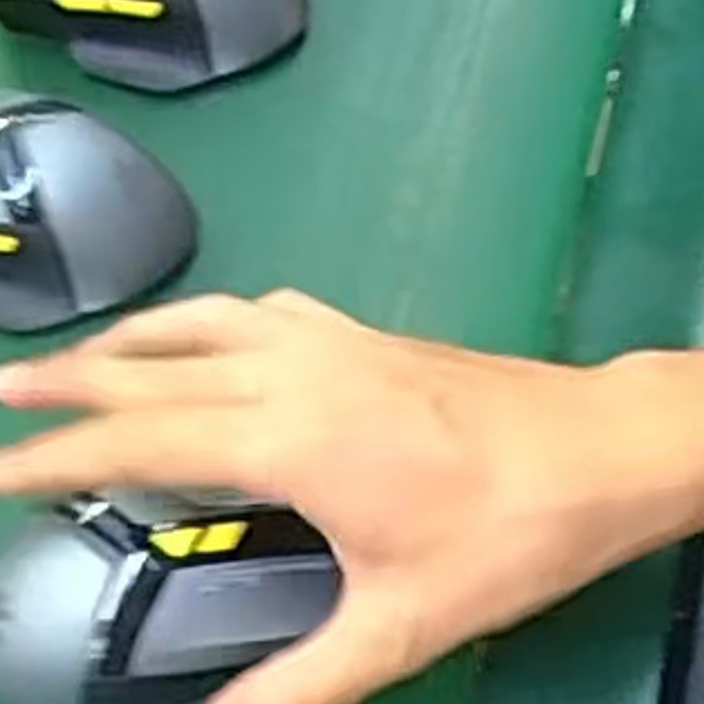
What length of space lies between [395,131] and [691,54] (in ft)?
0.378

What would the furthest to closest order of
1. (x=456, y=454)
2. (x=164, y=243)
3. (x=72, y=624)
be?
(x=164, y=243) → (x=72, y=624) → (x=456, y=454)

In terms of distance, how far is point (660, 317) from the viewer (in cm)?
44.6

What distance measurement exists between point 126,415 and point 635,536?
131mm

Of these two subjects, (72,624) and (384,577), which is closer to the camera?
(384,577)

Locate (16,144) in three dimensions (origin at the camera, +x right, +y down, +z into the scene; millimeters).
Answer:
(-104, -65, 432)

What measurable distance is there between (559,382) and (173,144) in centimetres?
19.0

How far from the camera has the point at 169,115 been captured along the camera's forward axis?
1.593ft

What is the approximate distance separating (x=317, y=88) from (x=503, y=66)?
0.073 m

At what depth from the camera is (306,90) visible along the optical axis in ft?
1.629

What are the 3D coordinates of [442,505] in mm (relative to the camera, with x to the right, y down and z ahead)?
(22, 36, 326)

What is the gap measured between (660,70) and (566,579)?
0.792 feet

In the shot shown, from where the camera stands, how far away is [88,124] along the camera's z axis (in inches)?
17.27

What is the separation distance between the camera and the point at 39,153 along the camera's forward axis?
430mm

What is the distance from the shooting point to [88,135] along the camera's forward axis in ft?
1.429

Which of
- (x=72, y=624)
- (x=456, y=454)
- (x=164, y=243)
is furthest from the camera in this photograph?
(x=164, y=243)

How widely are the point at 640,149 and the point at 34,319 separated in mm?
216

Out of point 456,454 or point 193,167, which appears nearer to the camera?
point 456,454

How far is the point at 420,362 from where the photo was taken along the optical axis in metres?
0.348

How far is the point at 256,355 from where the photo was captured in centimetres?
35.7

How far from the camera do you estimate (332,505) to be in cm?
33.1

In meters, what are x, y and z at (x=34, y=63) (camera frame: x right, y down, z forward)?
(-0.113, -0.103, 0.495)
